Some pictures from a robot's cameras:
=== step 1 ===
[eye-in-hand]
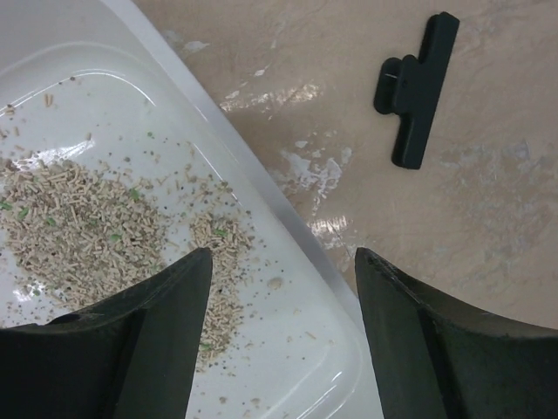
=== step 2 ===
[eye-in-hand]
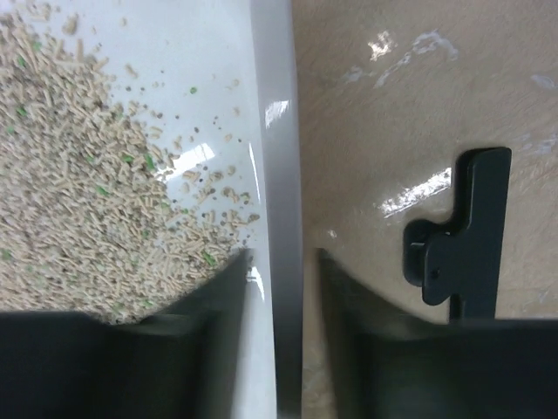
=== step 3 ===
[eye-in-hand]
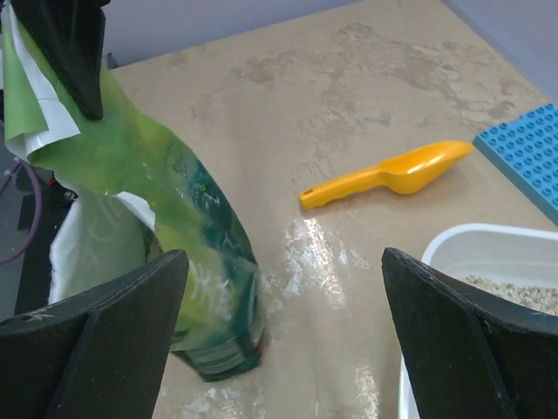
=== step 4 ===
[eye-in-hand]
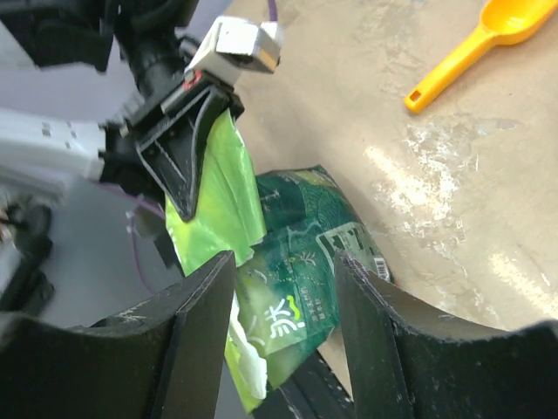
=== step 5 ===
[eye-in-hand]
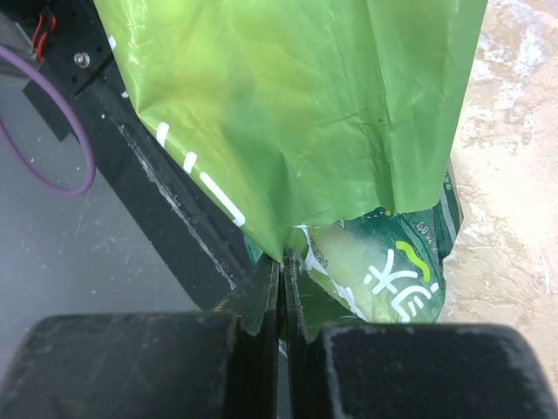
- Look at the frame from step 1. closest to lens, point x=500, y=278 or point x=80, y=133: point x=80, y=133
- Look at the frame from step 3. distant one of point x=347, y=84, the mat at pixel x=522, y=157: point x=347, y=84
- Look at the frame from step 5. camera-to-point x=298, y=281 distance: 10.3 cm
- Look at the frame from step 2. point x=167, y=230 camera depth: 18.5 cm
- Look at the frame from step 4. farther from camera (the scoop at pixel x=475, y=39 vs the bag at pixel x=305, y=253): the scoop
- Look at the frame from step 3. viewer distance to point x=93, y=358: 7.8 cm
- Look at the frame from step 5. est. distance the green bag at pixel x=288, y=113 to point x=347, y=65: 2.7 cm
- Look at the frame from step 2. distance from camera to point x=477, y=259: 16.3 cm
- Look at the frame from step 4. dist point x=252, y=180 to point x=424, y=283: 22.3 cm
